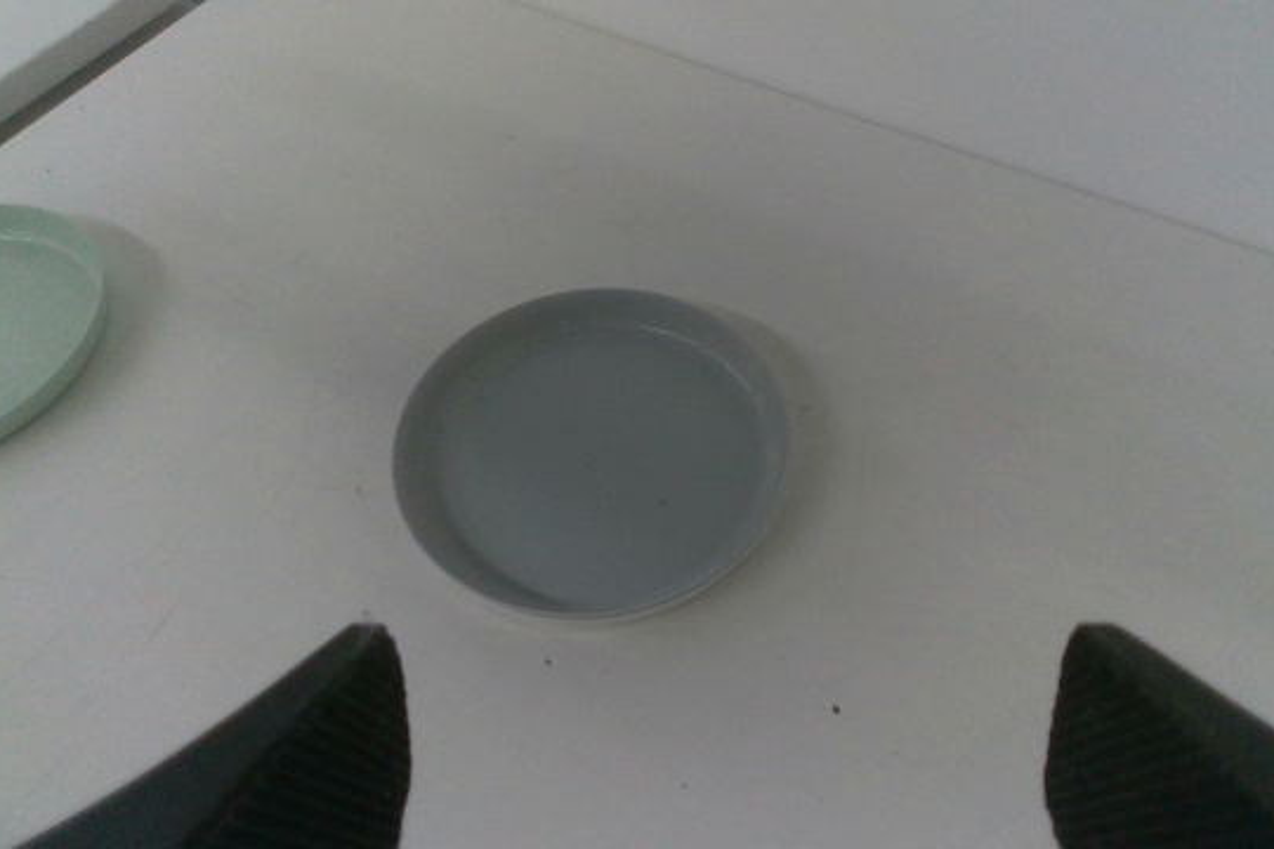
the grey bowl seen at <595, 446> physical width (centimeters) = 18.5
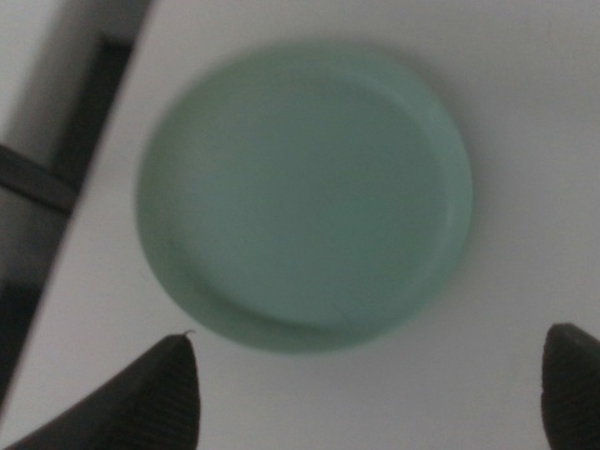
the mint bowl seen at <304, 206> physical width (centimeters) = 19.3
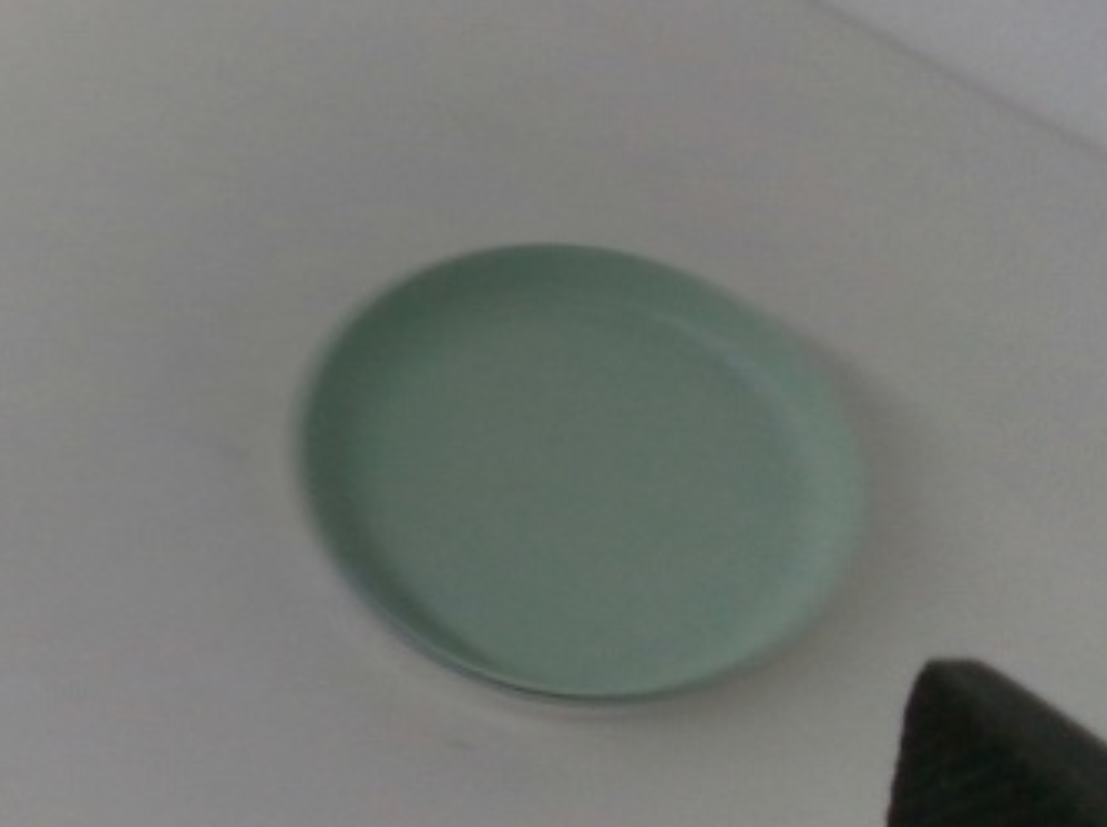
the green bowl seen at <586, 473> physical width (centimeters) = 18.7
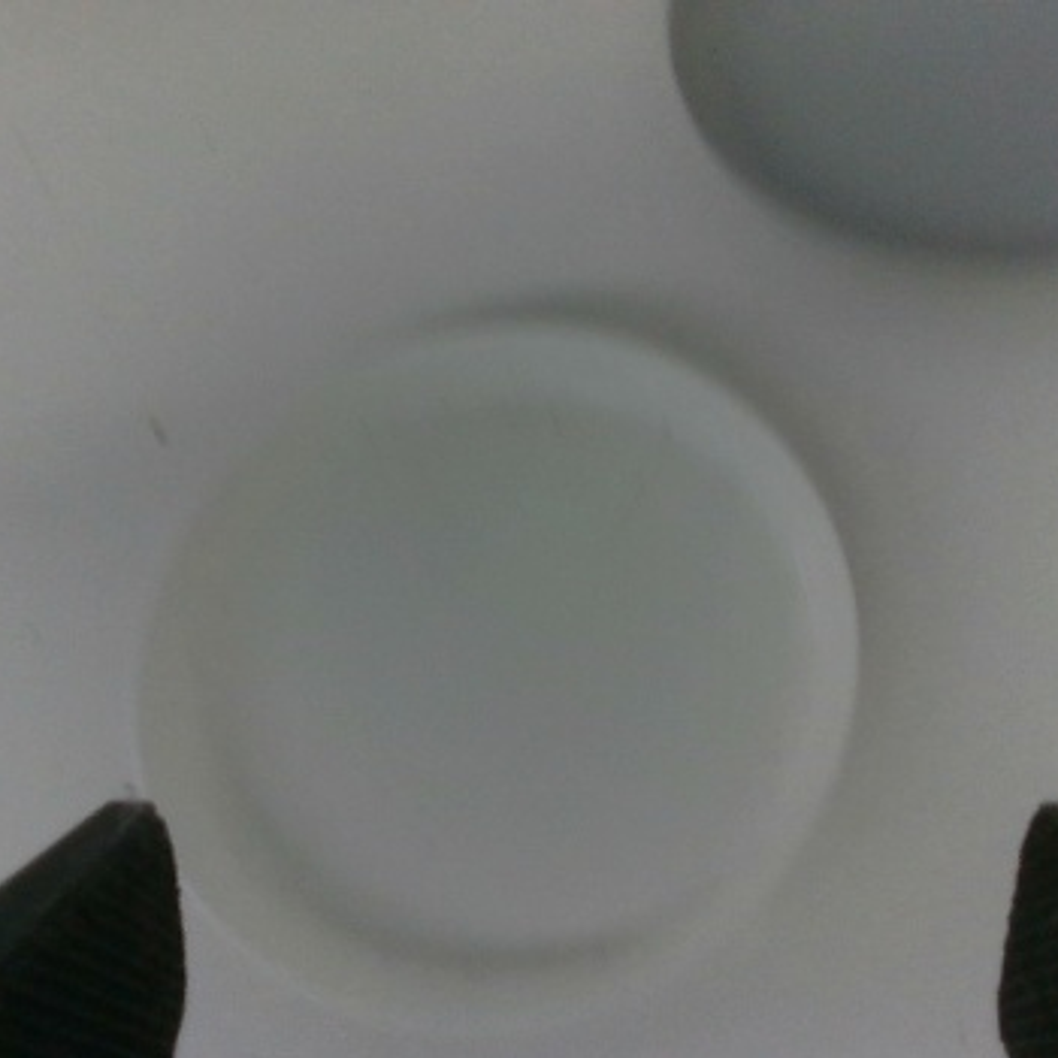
the white bowl seen at <503, 639> physical width (centimeters) = 18.3
